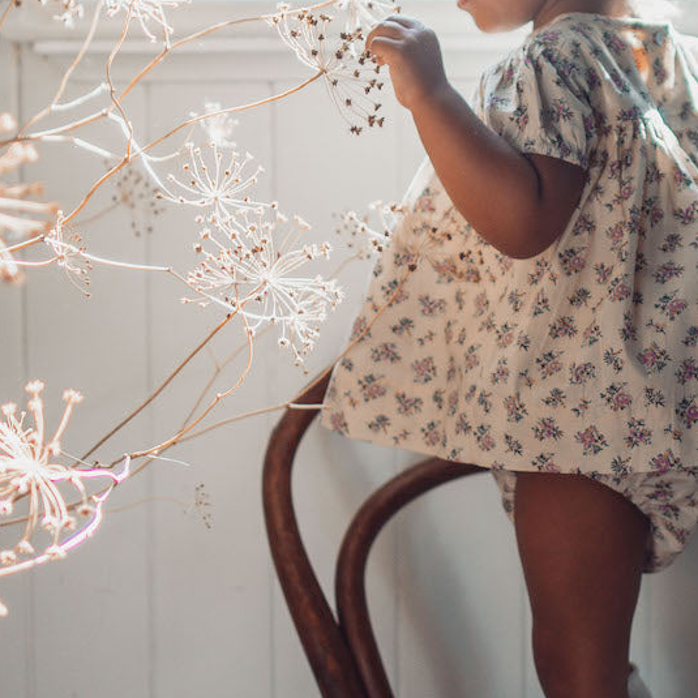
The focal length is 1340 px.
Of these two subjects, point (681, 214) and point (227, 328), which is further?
point (227, 328)

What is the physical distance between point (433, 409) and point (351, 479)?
0.21 meters

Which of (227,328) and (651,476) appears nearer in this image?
(651,476)

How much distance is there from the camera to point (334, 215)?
3.86 feet

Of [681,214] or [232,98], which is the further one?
[232,98]

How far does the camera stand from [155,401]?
1186 millimetres

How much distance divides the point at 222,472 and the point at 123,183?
0.27m

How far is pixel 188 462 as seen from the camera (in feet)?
3.91

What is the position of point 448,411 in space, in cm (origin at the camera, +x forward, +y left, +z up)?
(101, -7, -5)

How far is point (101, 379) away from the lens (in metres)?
1.19

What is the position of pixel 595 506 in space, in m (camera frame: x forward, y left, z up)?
(0.96, -0.18, -0.11)

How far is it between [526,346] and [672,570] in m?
0.38

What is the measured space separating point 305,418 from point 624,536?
0.26 m

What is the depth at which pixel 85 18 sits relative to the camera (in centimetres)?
113

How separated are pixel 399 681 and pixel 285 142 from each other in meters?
0.49

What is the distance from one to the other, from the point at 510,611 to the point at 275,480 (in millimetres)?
292

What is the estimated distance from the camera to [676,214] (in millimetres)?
931

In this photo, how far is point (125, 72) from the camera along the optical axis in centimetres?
115

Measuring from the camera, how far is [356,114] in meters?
1.12

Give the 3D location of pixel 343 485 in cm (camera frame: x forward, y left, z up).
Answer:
(120, 0, -12)

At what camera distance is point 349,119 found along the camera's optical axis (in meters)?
1.16
